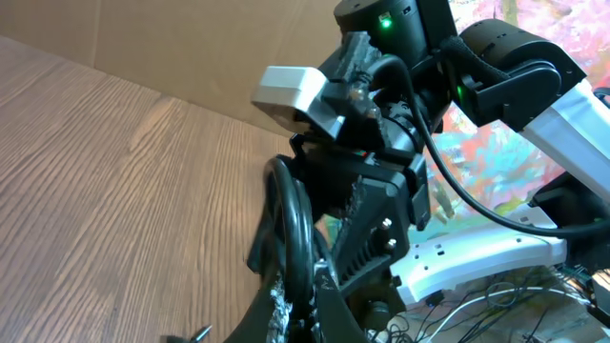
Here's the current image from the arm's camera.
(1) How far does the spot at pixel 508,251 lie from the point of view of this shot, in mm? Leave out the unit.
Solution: 354
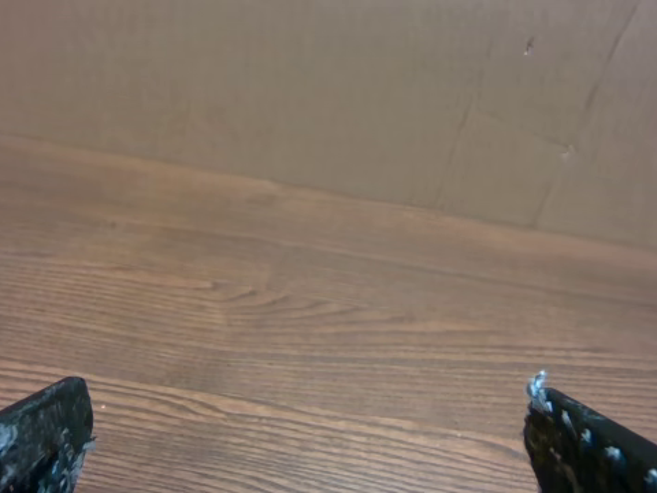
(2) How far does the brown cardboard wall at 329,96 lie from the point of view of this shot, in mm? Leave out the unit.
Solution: 570
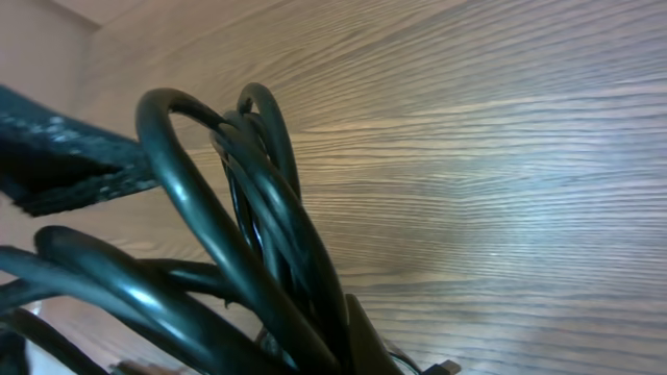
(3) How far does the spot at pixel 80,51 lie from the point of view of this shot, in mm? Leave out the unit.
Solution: 920
